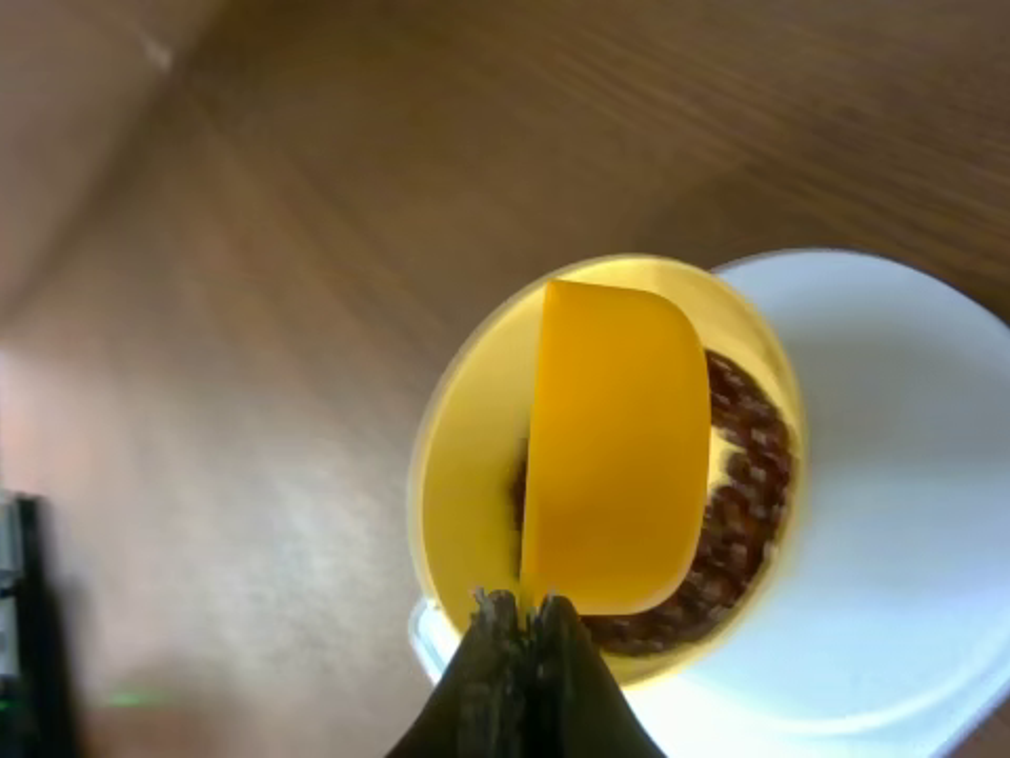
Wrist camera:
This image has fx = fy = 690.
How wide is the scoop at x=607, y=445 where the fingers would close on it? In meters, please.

0.031 meters

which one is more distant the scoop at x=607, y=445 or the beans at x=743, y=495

The beans

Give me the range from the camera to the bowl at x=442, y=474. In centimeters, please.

21.0 centimeters

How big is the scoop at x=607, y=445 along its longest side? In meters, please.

0.058 meters

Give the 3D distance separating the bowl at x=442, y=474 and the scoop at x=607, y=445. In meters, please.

0.109 meters

